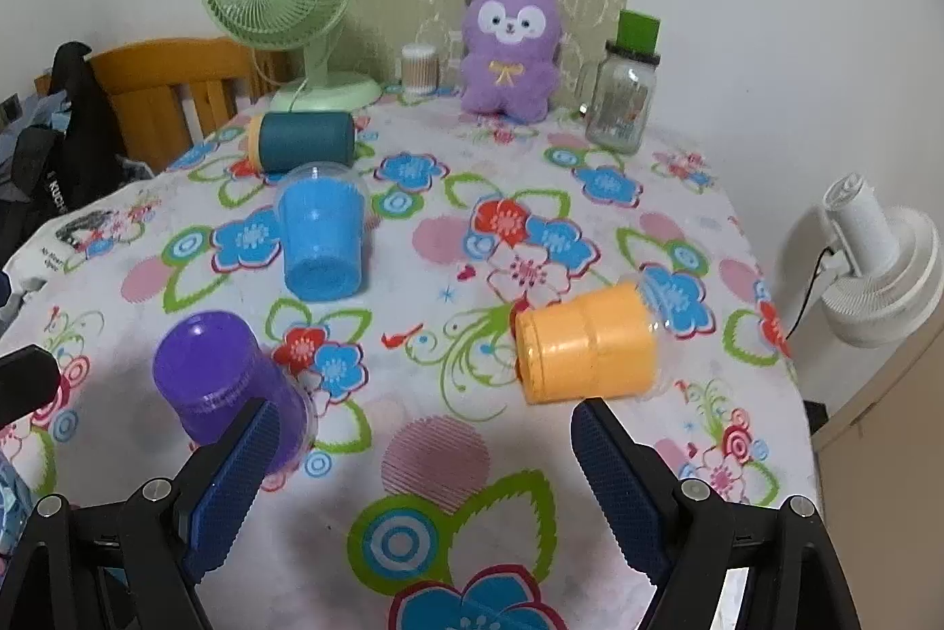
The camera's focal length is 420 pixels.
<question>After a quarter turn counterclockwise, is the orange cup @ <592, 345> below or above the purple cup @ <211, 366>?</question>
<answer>Above</answer>
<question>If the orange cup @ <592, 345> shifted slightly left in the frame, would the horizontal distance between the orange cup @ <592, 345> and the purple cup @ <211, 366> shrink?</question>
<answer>Yes</answer>
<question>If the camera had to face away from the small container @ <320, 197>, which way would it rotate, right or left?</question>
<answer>Right</answer>
